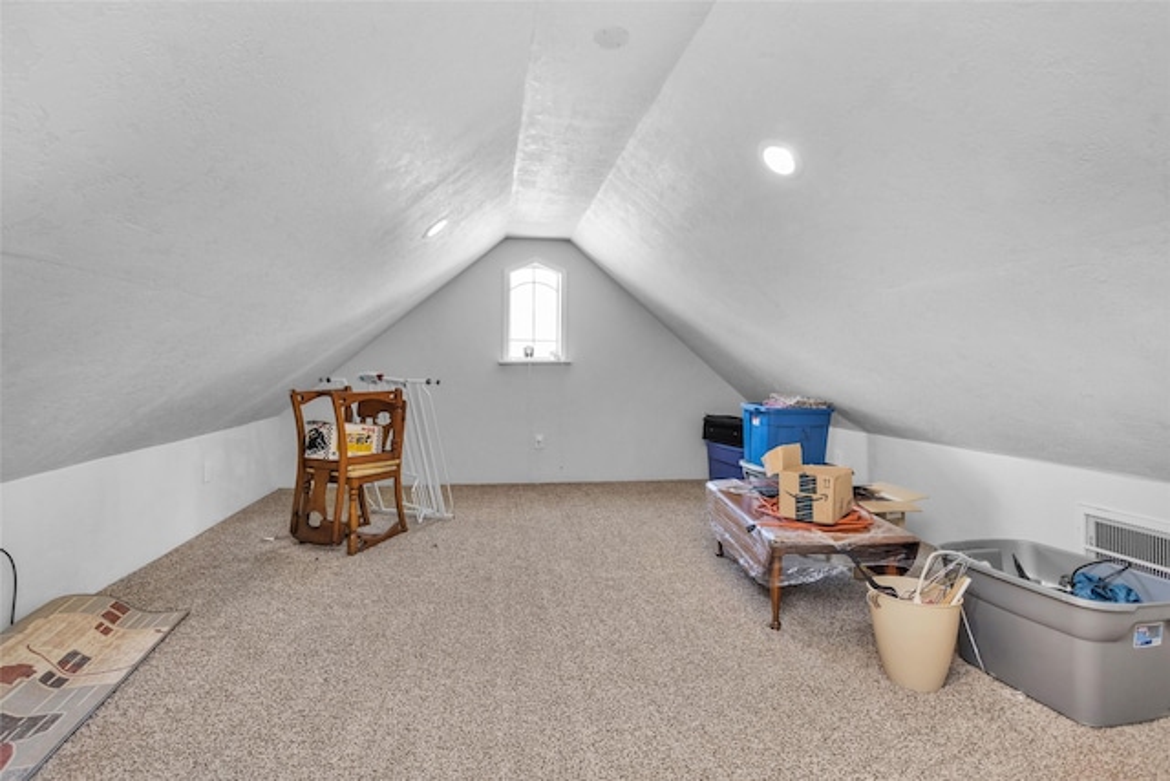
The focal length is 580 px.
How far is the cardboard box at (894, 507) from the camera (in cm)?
294.0
